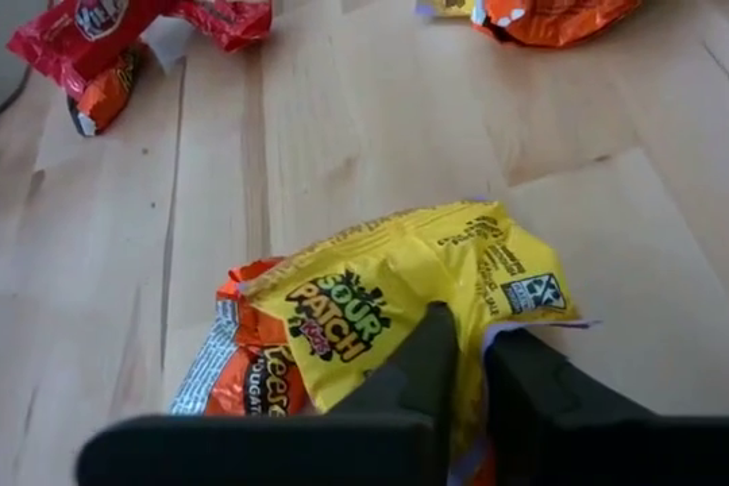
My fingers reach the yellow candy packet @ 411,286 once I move 0.5 inches to the left, 0.5 inches up and 0.1 inches back.
